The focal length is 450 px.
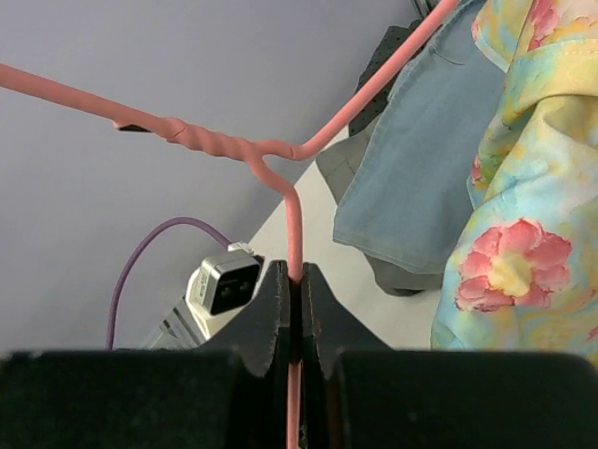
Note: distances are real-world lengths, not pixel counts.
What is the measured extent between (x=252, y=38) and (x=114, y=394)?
29.15 inches

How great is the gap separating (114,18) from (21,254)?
1.195ft

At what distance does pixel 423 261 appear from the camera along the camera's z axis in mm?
486

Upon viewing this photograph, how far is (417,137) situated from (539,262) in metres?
0.35

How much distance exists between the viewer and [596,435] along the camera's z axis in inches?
1.19

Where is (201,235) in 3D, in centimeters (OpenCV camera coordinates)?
(-18.0, 2.1, 83.2)

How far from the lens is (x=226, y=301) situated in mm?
346

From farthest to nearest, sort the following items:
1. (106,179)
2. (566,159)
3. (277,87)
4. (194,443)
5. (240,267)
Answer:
(277,87), (106,179), (240,267), (566,159), (194,443)

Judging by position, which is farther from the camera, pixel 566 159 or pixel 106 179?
pixel 106 179

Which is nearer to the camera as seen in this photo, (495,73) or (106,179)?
(495,73)

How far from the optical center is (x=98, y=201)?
68.6cm

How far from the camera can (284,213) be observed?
0.82m

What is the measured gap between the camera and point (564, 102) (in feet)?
0.62

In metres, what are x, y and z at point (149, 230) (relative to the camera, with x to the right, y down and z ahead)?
(-0.254, 0.009, 0.761)

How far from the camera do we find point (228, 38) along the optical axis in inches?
26.79

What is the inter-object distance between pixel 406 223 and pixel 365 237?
0.06m

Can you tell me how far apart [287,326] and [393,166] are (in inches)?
18.31

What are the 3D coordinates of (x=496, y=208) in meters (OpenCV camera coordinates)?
(0.094, -0.008, 0.210)

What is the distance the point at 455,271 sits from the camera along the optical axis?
8.48 inches

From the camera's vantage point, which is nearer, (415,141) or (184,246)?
(415,141)

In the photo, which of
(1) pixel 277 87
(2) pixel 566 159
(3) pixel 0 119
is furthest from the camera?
(1) pixel 277 87

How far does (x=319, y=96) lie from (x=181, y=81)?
0.899 feet

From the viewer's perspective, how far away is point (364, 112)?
25.91 inches
